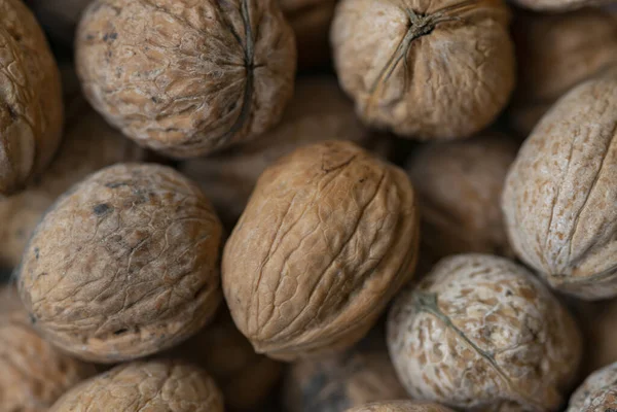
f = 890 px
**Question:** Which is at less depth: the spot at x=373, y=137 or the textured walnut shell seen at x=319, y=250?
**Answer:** The textured walnut shell seen at x=319, y=250

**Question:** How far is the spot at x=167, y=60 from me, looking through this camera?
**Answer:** Around 6.1 in

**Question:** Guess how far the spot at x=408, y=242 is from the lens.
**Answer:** Around 6.2 in

